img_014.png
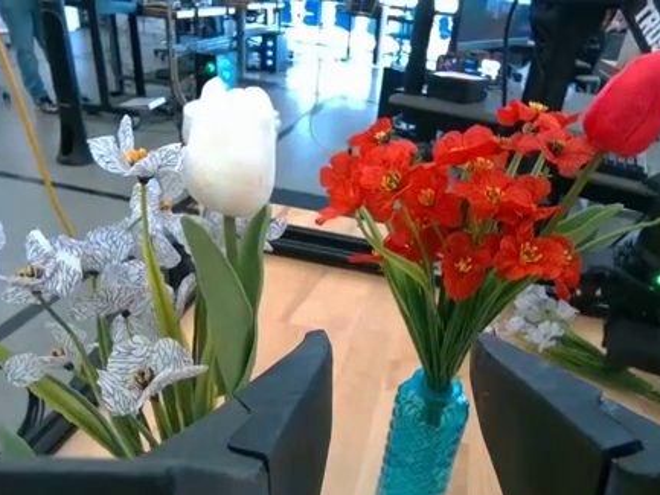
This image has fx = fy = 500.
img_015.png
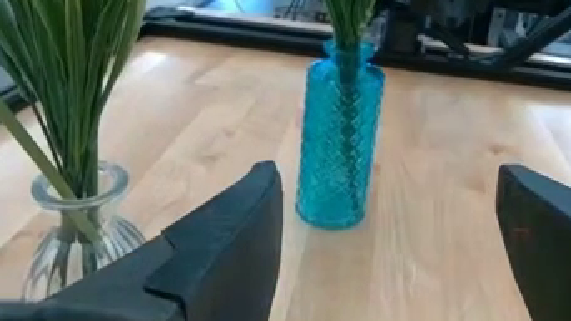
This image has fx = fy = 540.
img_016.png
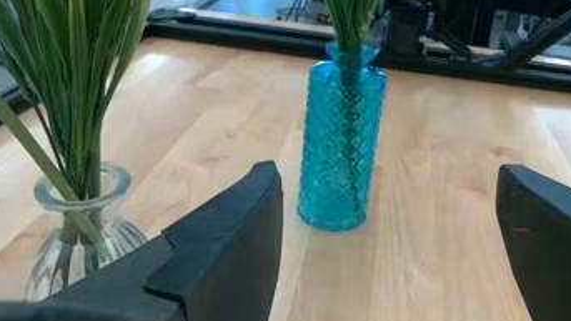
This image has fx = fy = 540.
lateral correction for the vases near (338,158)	1.5cm to the left.
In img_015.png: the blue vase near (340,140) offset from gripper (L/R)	1.4cm to the left.
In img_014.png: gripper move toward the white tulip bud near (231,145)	5.6cm to the left, 4.0cm up and 8.3cm forward.
